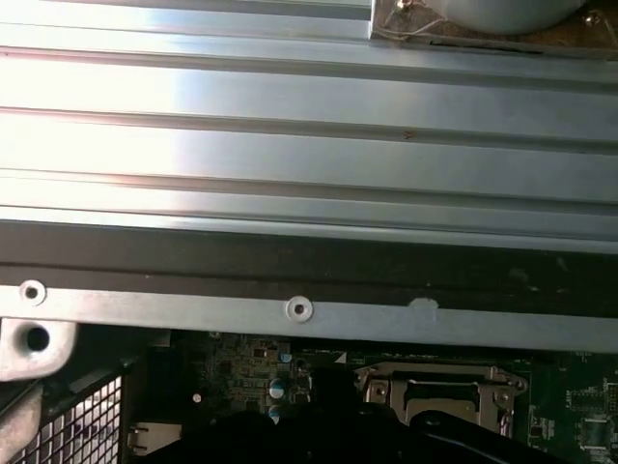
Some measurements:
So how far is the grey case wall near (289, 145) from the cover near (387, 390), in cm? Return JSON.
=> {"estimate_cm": 15.8}
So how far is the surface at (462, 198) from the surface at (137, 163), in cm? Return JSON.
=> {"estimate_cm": 20.8}
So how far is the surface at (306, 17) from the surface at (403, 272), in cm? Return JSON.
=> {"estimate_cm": 23.3}
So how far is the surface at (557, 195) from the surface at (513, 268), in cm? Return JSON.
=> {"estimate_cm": 21.5}
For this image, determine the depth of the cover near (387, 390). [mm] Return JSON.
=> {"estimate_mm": 213}
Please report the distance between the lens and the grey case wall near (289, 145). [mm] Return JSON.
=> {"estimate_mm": 245}
